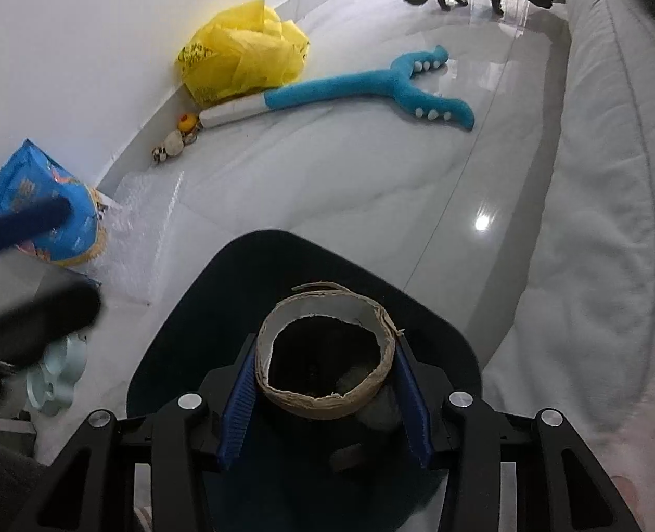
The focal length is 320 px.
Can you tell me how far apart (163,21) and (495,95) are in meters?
0.806

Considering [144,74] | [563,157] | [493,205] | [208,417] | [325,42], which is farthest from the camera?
[325,42]

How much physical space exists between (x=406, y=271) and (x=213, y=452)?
453 millimetres

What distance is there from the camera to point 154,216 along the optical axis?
62.1cm

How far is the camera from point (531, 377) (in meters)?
0.150

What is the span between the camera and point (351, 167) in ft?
1.892

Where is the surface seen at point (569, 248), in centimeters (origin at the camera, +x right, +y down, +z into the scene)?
(16.7, -1.0, 17.4)

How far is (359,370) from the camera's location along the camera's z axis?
0.384 feet

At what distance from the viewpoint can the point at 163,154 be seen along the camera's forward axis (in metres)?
0.692

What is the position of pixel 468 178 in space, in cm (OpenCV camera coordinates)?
(25.5, -15.7, 52.3)

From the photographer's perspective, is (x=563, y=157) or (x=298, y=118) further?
(x=298, y=118)

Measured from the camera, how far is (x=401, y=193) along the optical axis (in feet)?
1.766

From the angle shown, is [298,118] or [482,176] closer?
[482,176]

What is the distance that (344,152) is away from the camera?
594 mm

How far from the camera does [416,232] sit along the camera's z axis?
0.508 metres

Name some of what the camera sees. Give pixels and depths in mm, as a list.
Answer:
- cardboard tape roll core [325, 404]: 97 mm
- bin [201, 321]: 248 mm

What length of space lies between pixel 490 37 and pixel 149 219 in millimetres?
1036

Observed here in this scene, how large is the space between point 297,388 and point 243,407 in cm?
3.3
